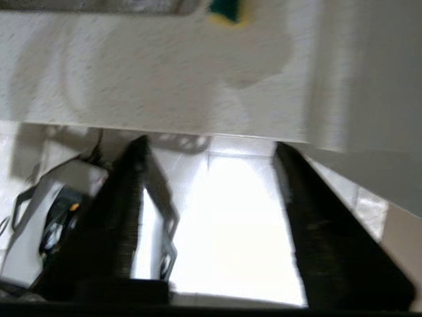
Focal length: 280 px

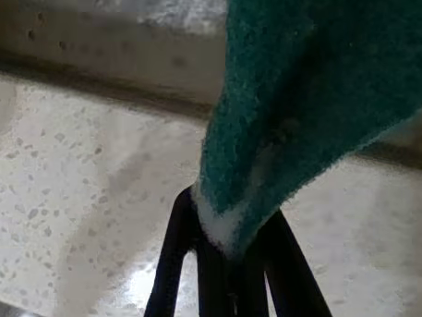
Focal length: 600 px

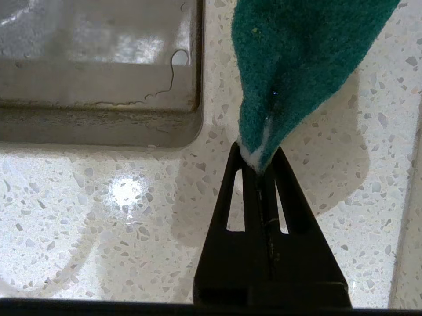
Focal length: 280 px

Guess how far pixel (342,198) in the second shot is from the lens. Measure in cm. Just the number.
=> 23.1
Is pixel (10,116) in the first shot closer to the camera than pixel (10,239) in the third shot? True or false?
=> False.
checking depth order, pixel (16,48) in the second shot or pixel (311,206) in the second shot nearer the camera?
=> pixel (311,206) in the second shot
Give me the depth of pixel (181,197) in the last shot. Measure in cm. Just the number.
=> 13.1
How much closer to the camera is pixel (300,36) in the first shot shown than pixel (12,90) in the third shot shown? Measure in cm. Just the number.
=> 6.3
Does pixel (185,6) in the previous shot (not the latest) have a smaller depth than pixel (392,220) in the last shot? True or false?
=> False.
